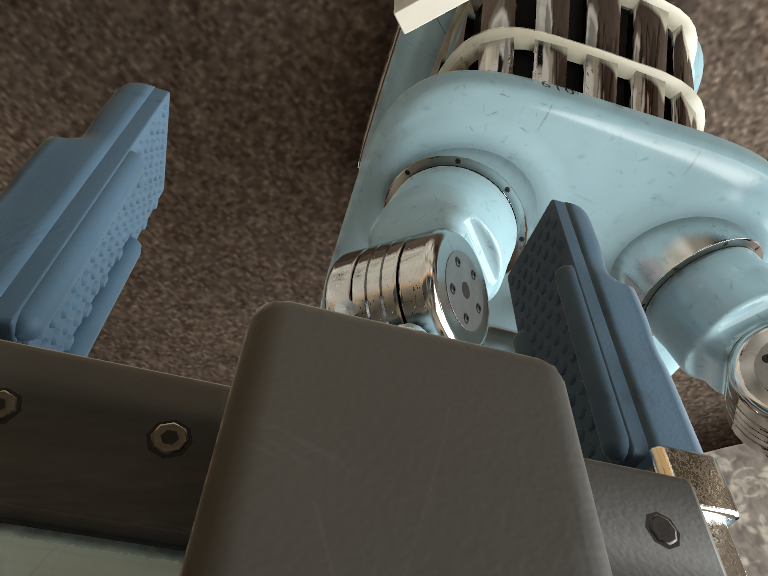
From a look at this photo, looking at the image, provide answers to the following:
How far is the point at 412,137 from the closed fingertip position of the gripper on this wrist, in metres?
0.489

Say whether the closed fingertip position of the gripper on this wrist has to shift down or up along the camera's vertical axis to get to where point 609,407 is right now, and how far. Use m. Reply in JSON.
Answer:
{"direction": "down", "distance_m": 0.045}

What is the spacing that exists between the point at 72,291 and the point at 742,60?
1184 mm

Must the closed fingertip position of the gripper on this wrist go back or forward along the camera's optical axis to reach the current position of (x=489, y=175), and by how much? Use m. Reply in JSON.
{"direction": "forward", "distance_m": 0.455}

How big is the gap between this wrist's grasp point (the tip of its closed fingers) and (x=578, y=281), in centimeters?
5.9

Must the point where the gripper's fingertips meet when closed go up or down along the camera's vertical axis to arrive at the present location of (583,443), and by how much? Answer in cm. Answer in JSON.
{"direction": "down", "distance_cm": 5.3}

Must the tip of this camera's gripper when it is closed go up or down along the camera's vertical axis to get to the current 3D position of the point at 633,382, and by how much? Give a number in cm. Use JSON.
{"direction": "down", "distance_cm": 4.1}

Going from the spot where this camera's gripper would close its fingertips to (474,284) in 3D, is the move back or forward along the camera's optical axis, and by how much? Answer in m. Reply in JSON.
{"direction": "forward", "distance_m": 0.380}

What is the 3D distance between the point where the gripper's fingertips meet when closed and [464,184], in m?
0.446

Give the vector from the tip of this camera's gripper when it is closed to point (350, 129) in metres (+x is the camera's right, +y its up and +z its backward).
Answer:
(-0.055, 0.267, -0.964)

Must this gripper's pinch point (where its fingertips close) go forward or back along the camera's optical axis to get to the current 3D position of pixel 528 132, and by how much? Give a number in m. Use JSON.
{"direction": "forward", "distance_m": 0.463}

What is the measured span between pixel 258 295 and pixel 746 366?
1.036 meters

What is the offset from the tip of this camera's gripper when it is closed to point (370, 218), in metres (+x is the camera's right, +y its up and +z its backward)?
(-0.008, 0.055, -0.540)

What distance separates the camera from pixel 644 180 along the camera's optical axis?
0.652 metres

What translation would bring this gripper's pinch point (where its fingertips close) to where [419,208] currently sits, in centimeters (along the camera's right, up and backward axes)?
(4.1, 5.2, -42.5)

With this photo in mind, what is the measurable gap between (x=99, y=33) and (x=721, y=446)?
1.841 meters

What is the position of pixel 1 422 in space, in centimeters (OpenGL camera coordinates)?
(-3.9, -1.4, -6.2)

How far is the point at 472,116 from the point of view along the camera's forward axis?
2.004ft

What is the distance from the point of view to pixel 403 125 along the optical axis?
625 mm

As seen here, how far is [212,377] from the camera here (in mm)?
1606
